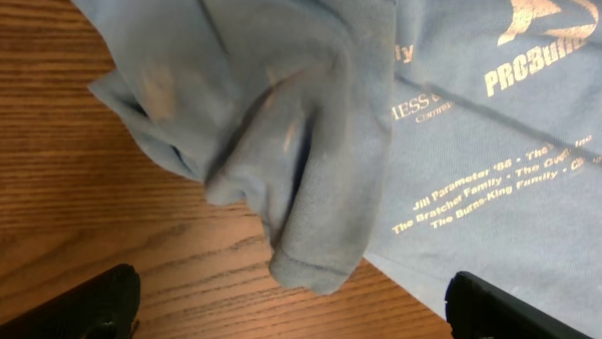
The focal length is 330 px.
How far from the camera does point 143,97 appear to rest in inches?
4.86

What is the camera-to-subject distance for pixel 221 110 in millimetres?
128

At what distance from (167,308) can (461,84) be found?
0.196 metres

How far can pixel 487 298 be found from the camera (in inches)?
3.06

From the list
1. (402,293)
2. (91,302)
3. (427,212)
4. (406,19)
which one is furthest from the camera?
(402,293)

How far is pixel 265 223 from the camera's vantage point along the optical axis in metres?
0.144

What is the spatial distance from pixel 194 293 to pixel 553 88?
0.222 metres

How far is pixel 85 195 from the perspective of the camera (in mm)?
150

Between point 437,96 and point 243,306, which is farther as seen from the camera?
point 243,306

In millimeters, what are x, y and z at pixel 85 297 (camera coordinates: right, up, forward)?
(-48, -28, 71)

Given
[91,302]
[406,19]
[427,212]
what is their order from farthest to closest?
[427,212] > [406,19] > [91,302]

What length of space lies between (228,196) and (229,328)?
10.2 centimetres

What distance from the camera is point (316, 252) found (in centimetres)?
13.5

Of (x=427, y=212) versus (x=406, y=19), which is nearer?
(x=406, y=19)

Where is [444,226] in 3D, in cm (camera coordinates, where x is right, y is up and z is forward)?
(8.0, -3.2, 18.3)

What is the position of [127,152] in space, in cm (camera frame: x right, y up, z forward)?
(-7.9, 0.8, 14.6)

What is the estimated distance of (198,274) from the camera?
6.95 inches

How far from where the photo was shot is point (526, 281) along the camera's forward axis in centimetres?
20.8

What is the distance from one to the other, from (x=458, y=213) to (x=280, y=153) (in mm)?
114

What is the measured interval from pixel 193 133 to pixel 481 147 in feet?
0.462

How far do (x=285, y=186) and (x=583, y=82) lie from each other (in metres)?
0.170

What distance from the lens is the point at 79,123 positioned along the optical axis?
0.138 meters
